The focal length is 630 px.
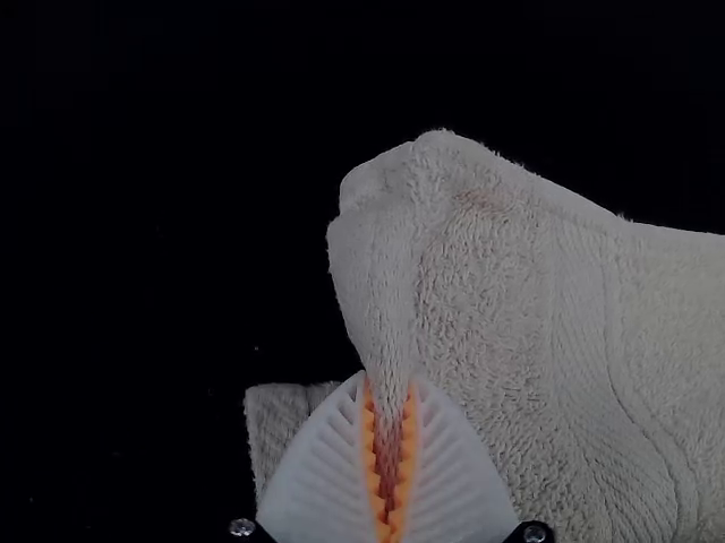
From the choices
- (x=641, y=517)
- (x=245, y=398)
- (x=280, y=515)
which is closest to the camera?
(x=280, y=515)

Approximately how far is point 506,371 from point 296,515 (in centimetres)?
7.5

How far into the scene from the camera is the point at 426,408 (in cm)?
11.3

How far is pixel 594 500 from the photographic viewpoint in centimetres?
14.2

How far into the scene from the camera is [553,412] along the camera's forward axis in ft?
0.493

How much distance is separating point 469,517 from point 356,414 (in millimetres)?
29

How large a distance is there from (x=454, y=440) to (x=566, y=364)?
0.196 ft

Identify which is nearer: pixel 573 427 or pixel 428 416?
pixel 428 416

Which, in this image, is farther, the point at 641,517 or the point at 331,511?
the point at 641,517

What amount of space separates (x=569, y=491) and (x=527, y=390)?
0.094ft

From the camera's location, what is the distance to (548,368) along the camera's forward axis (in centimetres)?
15.4

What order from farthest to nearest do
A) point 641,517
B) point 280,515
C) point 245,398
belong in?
point 245,398, point 641,517, point 280,515

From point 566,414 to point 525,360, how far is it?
0.018m

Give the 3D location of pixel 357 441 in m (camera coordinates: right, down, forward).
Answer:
(-0.007, 0.028, 0.105)

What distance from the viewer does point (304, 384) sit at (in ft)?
0.576

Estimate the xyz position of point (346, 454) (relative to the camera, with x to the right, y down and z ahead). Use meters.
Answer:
(-0.008, 0.029, 0.103)

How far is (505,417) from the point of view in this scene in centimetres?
14.7

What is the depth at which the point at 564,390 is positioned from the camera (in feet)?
0.501

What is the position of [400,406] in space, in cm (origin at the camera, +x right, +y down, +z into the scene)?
(0.1, 2.3, 11.7)

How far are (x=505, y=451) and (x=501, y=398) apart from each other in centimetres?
1.3

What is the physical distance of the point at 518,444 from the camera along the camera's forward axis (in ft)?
0.477

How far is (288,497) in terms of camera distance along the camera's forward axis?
9.4 cm

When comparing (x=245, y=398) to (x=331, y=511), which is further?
(x=245, y=398)
